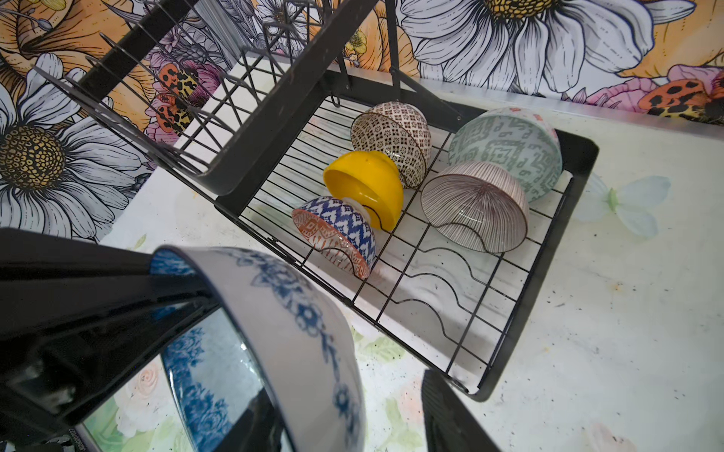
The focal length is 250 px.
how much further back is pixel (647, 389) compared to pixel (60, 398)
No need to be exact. From the camera, pixel (647, 389) is more distant than pixel (60, 398) by 151 mm.
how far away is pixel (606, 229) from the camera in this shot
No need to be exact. Pixel (606, 229) sits 301 mm from the camera.
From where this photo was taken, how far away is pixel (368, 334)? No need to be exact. Pixel (368, 334) lies at roughly 325 mm from the camera.
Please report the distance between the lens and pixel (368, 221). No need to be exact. Pixel (368, 221) has a depth from the camera of 291 mm.
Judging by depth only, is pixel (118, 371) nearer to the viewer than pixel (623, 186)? yep
